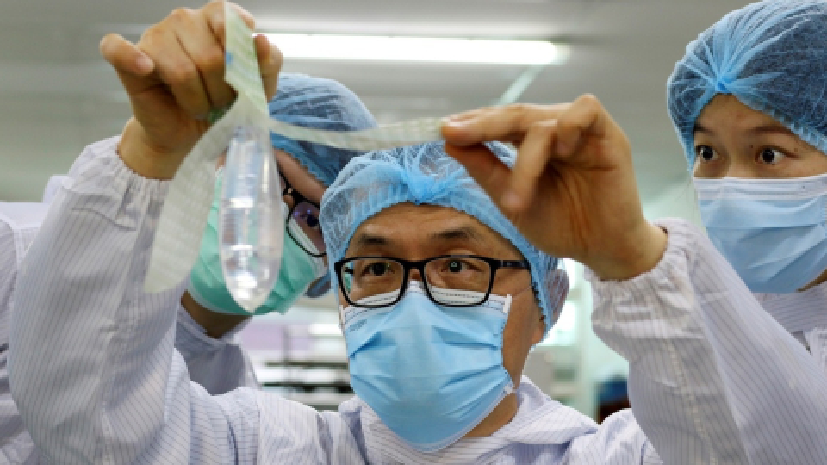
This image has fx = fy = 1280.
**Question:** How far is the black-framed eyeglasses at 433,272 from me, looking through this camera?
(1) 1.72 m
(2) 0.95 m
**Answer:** (2) 0.95 m

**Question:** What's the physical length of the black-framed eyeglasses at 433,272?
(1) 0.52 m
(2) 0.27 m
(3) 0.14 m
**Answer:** (3) 0.14 m

